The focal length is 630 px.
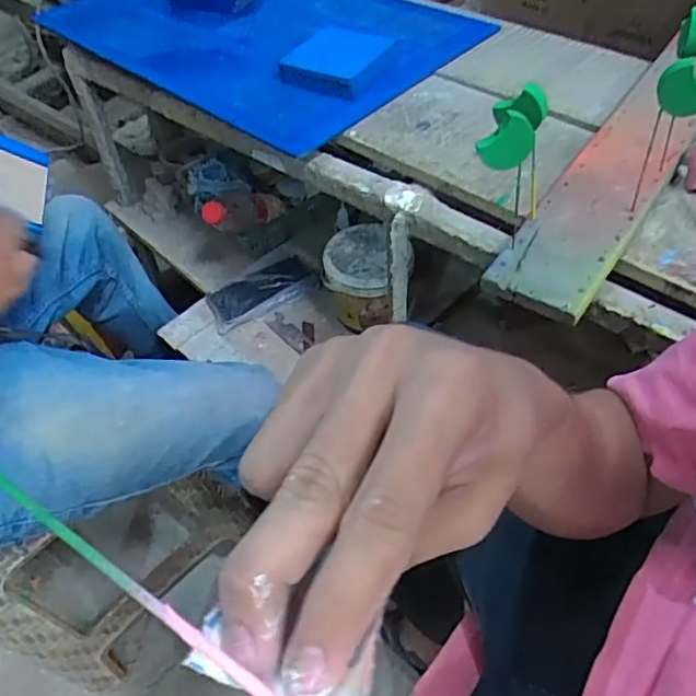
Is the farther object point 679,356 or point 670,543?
point 670,543

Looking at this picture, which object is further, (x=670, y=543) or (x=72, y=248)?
(x=72, y=248)

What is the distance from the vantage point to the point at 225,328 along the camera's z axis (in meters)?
0.997

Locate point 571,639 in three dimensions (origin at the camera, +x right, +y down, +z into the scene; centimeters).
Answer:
(14.4, 18.8, 40.6)

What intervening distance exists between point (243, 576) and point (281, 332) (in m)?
0.865

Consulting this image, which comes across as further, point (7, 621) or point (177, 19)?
point (177, 19)

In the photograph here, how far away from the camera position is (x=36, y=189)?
0.761 meters

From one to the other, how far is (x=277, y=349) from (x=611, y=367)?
501mm

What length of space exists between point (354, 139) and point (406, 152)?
2.79 inches

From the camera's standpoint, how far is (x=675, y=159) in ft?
2.109

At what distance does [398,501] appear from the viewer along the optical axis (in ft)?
0.502

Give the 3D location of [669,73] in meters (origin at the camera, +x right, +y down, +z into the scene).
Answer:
(0.246, -0.210, 0.482)

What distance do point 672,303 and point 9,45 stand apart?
2.418 m

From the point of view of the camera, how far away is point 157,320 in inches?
39.74

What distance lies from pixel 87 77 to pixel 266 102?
0.374 metres

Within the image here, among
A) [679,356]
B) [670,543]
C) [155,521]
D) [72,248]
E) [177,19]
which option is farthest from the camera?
[155,521]

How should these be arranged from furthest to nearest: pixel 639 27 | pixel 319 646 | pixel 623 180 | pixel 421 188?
pixel 639 27
pixel 421 188
pixel 623 180
pixel 319 646

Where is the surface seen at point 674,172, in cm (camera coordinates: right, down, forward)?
(33.4, -18.0, 64.4)

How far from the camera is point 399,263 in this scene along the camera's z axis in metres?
0.721

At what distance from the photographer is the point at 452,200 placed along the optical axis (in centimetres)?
68.3

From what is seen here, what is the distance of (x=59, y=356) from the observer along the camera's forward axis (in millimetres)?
672

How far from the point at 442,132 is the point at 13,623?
76.2 centimetres

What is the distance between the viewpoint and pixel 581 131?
0.712m
